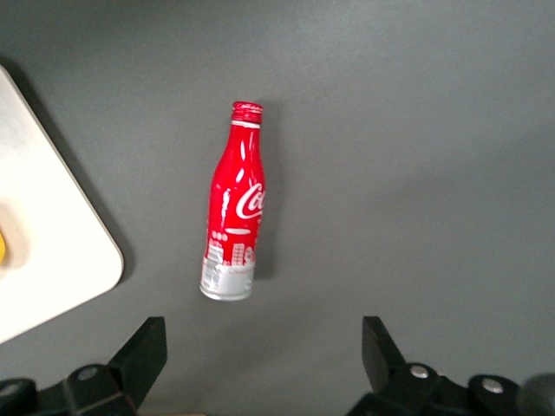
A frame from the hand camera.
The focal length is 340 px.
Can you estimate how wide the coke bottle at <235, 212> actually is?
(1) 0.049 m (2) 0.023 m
1
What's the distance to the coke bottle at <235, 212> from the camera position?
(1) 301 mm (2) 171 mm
1
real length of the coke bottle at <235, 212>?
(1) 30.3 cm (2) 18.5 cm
2
